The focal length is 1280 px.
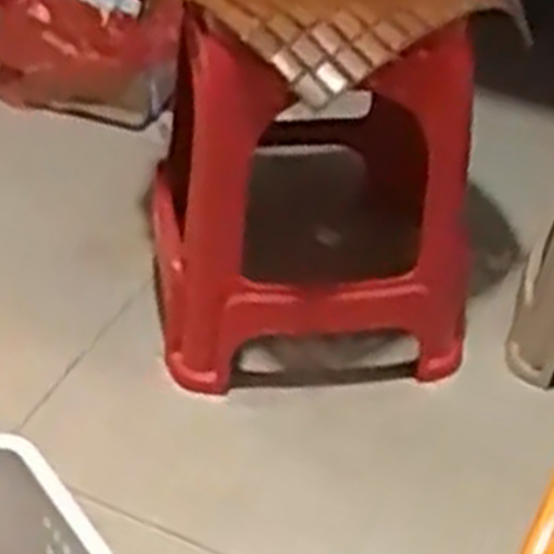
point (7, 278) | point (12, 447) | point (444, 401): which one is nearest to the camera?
point (12, 447)

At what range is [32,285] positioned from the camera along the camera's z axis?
1611 mm

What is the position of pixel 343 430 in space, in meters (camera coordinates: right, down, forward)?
(0.073, 0.170, 1.405)

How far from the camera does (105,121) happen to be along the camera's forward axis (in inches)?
69.66

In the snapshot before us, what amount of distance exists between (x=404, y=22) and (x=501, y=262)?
0.541m

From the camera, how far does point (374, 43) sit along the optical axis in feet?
3.799

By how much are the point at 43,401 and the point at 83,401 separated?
52mm

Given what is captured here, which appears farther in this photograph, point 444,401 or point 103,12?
point 103,12

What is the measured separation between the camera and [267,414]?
1410 millimetres

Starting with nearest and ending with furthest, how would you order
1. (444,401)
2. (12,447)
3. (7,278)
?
(12,447), (444,401), (7,278)

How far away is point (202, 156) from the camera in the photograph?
1.280 meters

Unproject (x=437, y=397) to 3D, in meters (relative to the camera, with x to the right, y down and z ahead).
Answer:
(0.180, 0.136, 1.436)

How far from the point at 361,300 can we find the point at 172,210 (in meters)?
0.226

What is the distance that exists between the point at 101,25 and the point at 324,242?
1.340ft

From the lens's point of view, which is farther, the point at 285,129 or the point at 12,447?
the point at 285,129

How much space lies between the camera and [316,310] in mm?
1357

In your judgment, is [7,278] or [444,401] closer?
[444,401]

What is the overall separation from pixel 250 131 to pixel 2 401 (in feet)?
1.706

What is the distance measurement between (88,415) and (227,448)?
0.191m

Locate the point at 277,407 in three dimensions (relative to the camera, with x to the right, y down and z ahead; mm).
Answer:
(0, 145, 1410)

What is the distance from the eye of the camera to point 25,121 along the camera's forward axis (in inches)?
69.04

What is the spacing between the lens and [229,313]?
1351 mm

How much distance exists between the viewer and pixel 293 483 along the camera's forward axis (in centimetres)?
140.3
